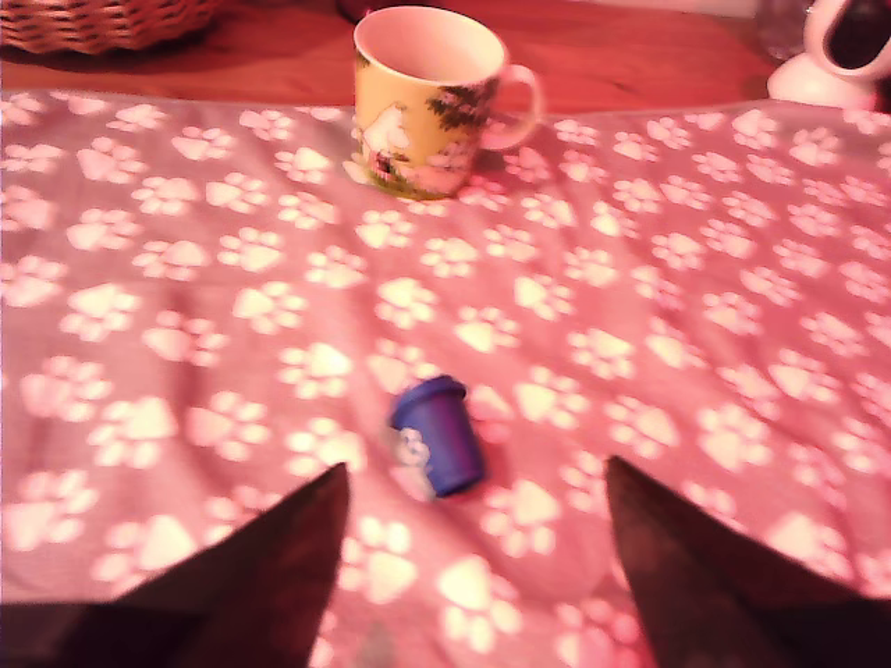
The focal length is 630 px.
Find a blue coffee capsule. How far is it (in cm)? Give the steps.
Pixel: (439, 434)
Edges: (420, 382), (450, 495)
Size in the image = √((450 - 420)² + (495 - 382)²) = 117 px
True size ≈ 4.7 cm
Depth = focal length · true size / size in the image = 630 · 4.7 / 117 = 25.3 cm
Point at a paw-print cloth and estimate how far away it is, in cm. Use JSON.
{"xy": [695, 348], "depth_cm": 33.2}
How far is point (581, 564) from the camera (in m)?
0.252
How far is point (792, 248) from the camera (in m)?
0.402
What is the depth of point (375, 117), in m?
0.344
